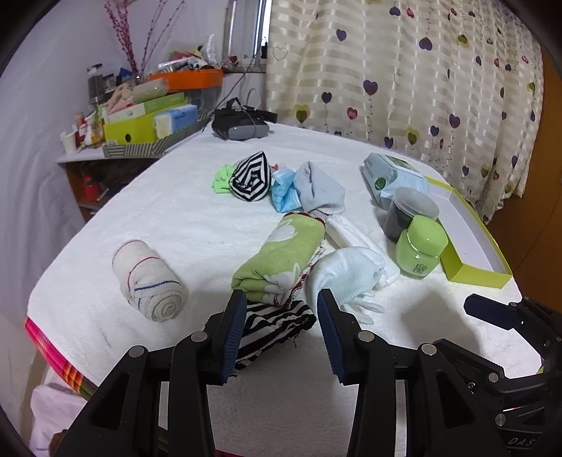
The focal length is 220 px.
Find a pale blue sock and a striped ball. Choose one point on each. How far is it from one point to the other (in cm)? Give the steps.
Pale blue sock: pixel (320, 190), depth ≈ 25.8 cm
Striped ball: pixel (250, 176), depth ≈ 27.6 cm
Difference across the image ≈ 9.0 cm
Depth difference = 27.6 − 25.8 = 1.8 cm
Total distance = √(difference across the image² + depth difference²) = √(9.0² + 1.8²) = 9.2 cm
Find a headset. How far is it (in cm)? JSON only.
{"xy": [242, 127], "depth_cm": 46.8}
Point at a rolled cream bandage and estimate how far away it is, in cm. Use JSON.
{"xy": [151, 281], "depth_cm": 13.9}
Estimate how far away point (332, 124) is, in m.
0.718
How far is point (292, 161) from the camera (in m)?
0.418
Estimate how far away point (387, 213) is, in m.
0.270
